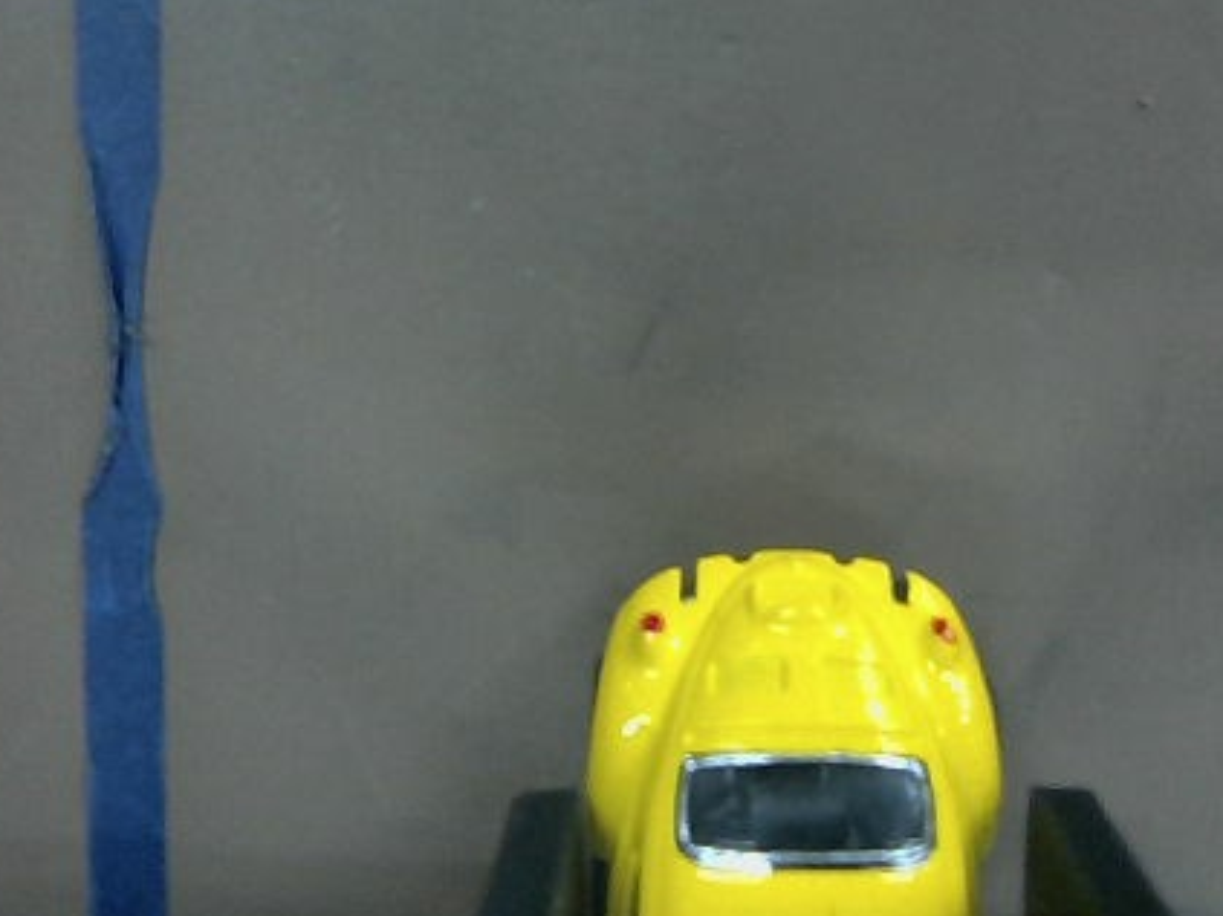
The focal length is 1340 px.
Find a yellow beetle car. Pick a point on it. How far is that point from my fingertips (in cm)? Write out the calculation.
Where the fingertips would meet: pixel (805, 874), depth ≈ 16.0 cm
Yellow beetle car: pixel (796, 735), depth ≈ 14.2 cm
Forward = object depth - fingertip depth = 14.2 - 16.0 = -1.8 cm
Right of the fingertips ≈ -0.2 cm
Down from the fingertips ≈ -2.1 cm
Distance = √(forward² + right² + down²) = √((-1.8)² + (-0.2)² + (-2.1)²) = 2.8 cm
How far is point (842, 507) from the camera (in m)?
0.166
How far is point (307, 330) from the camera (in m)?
0.164
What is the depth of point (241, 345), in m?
0.164
